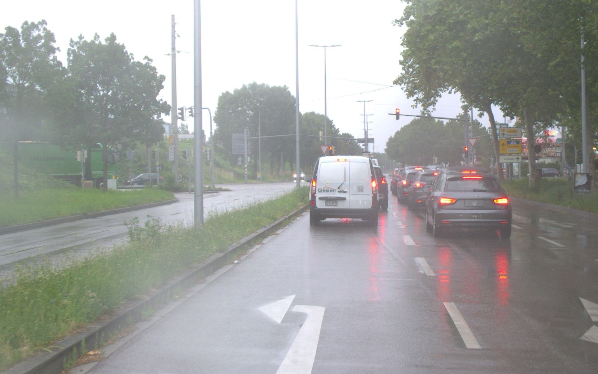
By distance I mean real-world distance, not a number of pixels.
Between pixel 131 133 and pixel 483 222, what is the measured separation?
3783 centimetres

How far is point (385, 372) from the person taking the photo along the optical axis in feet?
26.1

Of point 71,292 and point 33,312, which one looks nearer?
point 33,312

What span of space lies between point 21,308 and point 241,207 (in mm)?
19083

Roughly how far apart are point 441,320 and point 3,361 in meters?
4.81

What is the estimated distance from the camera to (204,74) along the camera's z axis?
1949cm

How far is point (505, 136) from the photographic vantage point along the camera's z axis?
68.4 m

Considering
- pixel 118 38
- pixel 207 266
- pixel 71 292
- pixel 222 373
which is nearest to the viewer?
pixel 222 373

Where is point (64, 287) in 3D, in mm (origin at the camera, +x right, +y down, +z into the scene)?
(-1931, 856, 8851)

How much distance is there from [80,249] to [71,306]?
269 cm

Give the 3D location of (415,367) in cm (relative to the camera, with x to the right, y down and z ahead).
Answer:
(89, 137, 800)

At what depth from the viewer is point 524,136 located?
68.3 metres

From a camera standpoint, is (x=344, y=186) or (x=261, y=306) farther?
(x=344, y=186)

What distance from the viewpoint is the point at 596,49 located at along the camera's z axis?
131 ft

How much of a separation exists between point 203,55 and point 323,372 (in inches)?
488

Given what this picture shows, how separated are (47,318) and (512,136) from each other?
62290mm

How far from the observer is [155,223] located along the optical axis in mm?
13812

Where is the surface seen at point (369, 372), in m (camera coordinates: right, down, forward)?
(0.54, 1.39, 7.90)

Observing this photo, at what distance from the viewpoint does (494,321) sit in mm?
10507

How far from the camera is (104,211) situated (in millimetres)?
39737

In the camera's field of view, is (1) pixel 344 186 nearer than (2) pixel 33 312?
No

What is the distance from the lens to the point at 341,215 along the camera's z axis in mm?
27133

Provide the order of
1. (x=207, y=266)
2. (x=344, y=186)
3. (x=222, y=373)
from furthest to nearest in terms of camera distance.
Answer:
(x=344, y=186) → (x=207, y=266) → (x=222, y=373)
